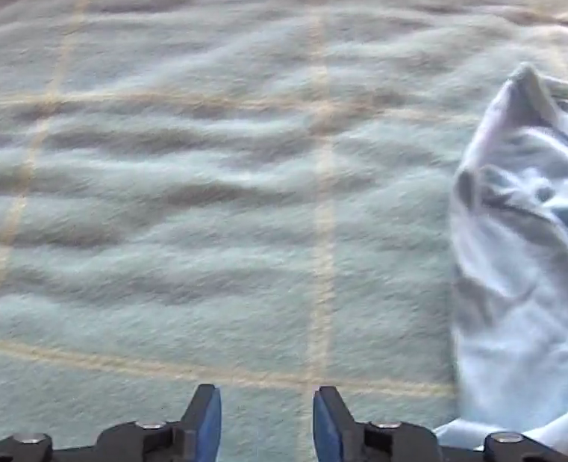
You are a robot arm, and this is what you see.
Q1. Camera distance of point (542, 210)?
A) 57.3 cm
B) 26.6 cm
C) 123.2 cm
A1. B) 26.6 cm

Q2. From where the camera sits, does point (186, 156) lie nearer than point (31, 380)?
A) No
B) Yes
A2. A) No

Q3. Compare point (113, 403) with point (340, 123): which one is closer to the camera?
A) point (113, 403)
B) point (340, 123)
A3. A) point (113, 403)

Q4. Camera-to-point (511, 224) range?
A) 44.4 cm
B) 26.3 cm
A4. B) 26.3 cm

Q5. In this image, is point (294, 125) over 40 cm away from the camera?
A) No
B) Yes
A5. A) No

